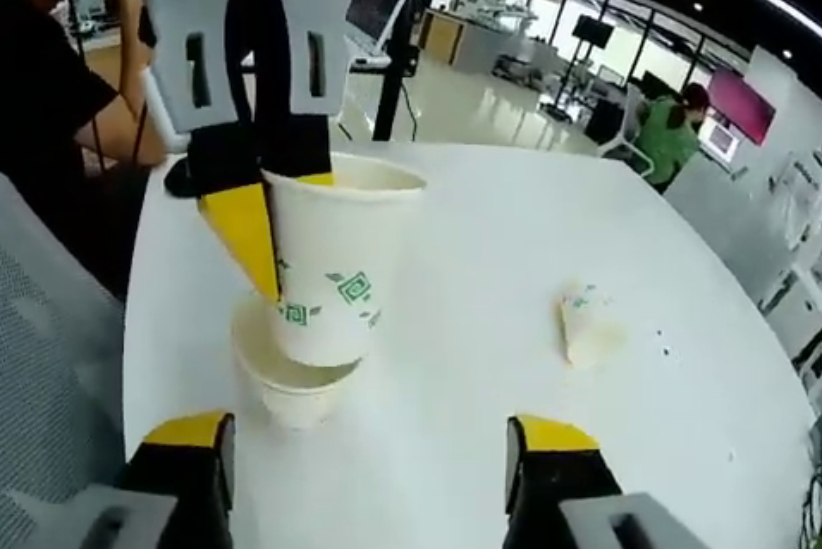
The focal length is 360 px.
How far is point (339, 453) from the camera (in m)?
0.233
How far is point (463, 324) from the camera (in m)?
0.346
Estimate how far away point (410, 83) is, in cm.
338.5
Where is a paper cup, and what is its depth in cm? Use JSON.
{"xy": [341, 233], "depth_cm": 12.5}
